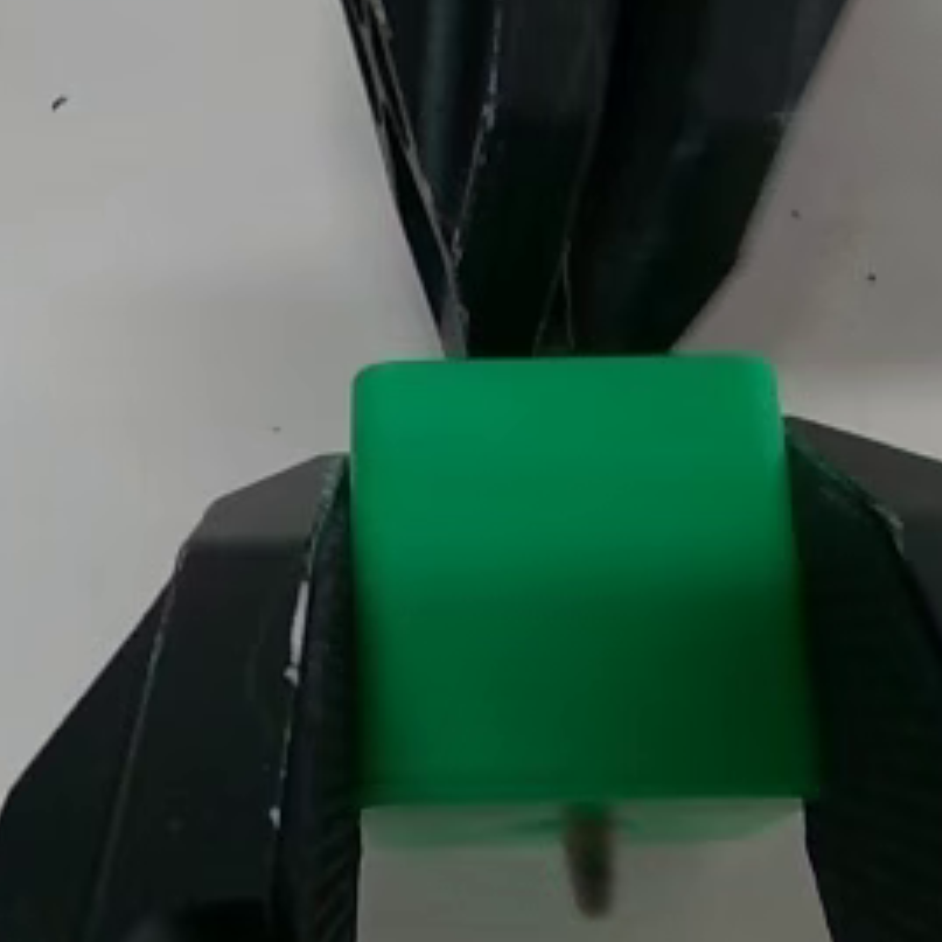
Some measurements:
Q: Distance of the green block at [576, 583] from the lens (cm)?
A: 8.2
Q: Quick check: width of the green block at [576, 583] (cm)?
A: 2.6
